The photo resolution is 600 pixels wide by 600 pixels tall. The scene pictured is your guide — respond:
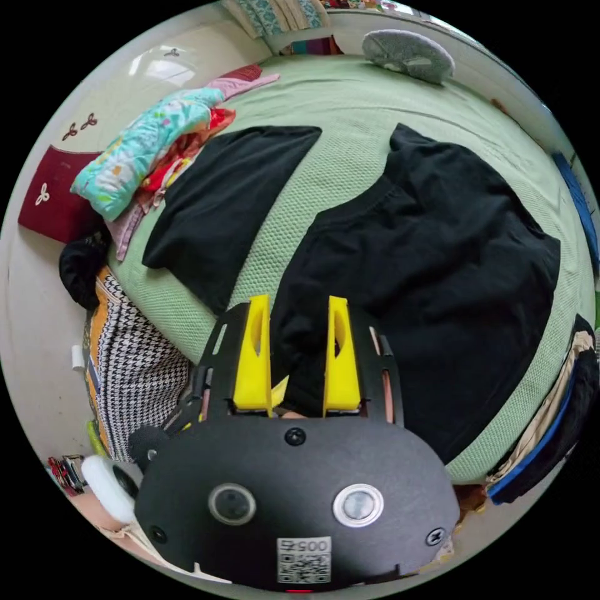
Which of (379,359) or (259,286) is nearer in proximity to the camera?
(379,359)

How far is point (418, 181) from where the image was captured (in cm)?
16.9

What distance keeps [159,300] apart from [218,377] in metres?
0.332

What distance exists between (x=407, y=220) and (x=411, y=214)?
0.53 inches

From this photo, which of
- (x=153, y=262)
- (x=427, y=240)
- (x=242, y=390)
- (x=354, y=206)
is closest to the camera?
(x=242, y=390)

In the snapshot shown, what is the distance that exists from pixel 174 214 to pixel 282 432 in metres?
0.352

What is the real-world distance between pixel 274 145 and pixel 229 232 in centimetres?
18.4

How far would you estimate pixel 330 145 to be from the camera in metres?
0.222

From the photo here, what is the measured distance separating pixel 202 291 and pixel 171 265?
0.330 feet

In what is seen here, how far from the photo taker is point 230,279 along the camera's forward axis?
232 millimetres

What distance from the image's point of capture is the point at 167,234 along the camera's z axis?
239mm

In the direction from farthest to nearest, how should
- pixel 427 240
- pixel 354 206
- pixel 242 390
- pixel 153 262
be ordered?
pixel 153 262, pixel 354 206, pixel 427 240, pixel 242 390

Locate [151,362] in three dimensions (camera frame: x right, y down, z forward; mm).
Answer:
(-529, 213, 453)

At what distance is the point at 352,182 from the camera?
209mm

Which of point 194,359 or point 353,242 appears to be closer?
point 353,242

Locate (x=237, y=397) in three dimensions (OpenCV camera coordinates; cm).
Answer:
(-2.5, 3.8, 6.0)

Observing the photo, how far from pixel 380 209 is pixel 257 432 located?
24.4 cm

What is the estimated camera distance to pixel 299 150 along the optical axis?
0.727ft

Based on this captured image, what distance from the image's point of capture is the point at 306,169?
22.5 centimetres

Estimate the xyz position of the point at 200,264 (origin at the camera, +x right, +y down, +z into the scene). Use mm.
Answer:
(-149, -54, 229)

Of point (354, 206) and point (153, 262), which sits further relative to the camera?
point (153, 262)

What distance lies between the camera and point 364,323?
9.3cm

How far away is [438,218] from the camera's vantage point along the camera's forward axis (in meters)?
0.165
